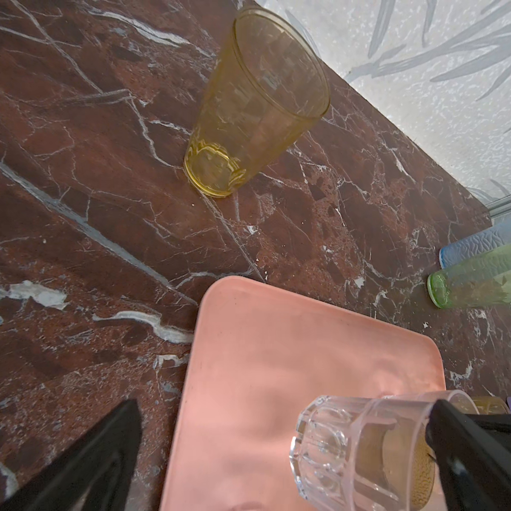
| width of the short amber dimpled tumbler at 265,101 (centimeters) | 7.7 |
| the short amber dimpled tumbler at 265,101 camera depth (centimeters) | 18.8 |
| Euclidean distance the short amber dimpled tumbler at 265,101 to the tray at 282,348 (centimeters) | 21.1 |
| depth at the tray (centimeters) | 29.2 |
